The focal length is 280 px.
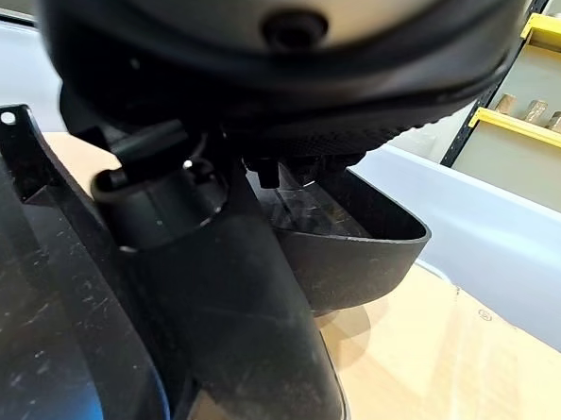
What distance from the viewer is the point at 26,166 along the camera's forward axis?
0.124 m

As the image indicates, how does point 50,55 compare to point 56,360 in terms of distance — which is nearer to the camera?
point 50,55

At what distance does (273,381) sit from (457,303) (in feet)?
0.623

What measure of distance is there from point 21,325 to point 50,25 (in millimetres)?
80

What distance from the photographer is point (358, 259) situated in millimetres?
103

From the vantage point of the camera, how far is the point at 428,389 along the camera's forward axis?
133mm

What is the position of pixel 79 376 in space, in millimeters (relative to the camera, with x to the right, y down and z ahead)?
(-52, 43, 70)

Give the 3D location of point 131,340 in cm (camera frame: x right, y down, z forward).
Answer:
(-4.3, 3.7, 7.9)

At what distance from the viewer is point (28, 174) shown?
125mm

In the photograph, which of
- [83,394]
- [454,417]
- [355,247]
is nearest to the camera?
[83,394]

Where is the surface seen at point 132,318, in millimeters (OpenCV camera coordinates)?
(-38, 28, 71)

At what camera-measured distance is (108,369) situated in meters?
0.072

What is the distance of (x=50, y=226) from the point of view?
0.366 feet

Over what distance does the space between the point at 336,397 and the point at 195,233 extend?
0.063 m

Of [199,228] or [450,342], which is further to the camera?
[450,342]

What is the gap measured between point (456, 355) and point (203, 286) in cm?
16.7

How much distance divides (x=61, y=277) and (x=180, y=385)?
0.200 ft

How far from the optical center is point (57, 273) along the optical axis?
0.094m

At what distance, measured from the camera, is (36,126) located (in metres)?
0.124

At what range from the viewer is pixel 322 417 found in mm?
76

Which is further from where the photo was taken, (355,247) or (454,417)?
(454,417)

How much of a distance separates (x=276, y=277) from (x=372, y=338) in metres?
0.113

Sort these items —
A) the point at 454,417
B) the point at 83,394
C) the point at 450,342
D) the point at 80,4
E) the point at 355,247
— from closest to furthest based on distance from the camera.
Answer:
the point at 80,4, the point at 83,394, the point at 355,247, the point at 454,417, the point at 450,342
